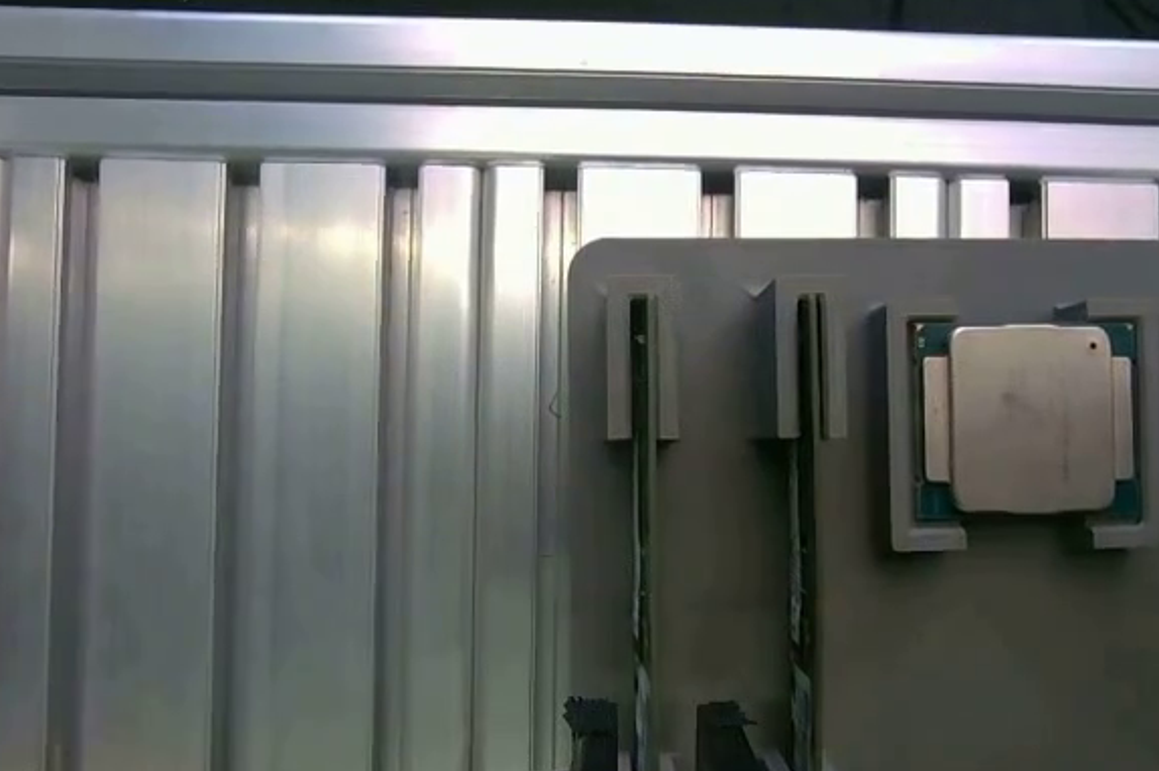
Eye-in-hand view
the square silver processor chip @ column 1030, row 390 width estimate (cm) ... 3.8
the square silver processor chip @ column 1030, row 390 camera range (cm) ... 18.0
